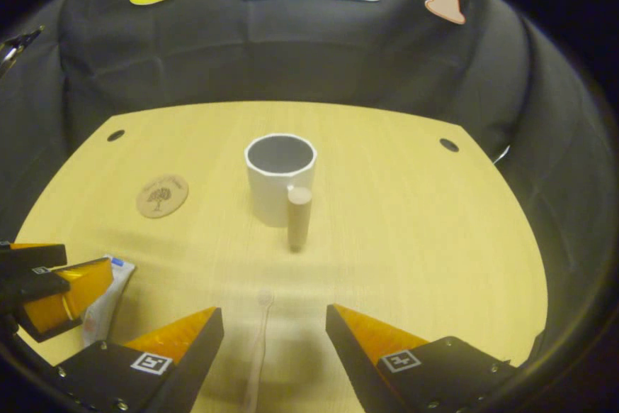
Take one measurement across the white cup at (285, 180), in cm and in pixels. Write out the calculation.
Physical size ≈ 6.9 cm
Edge pixels: (249, 180), (312, 180)
Apparent size = 312 - 249 = 63 px
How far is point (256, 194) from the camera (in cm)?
26.7
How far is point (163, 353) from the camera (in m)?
0.075
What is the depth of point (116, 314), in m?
0.199
